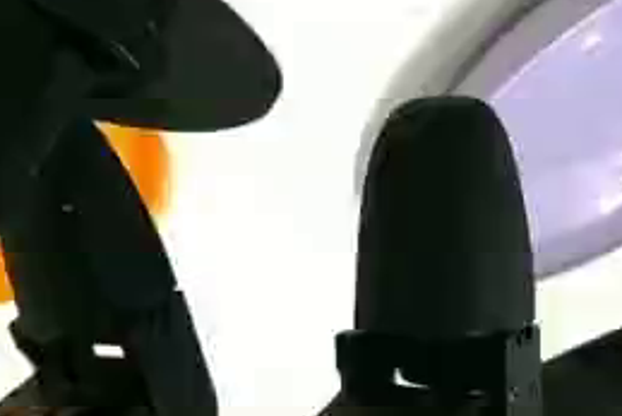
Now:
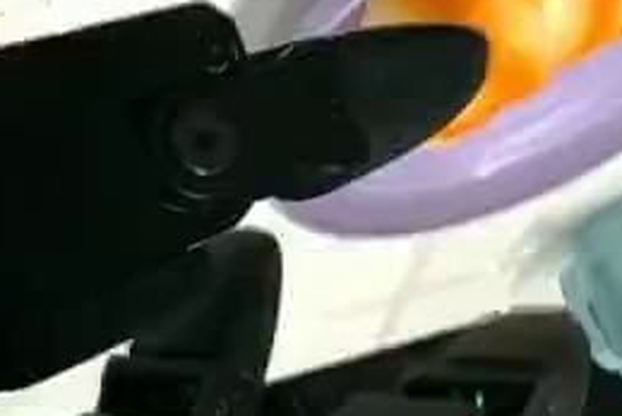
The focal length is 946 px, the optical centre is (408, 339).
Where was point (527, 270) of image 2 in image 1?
out of view
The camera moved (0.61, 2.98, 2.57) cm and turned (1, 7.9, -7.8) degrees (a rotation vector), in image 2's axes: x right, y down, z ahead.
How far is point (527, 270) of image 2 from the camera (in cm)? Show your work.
Same point in image 1: out of view, so can't triangulate
Depth by eye ≈ 59.3 cm
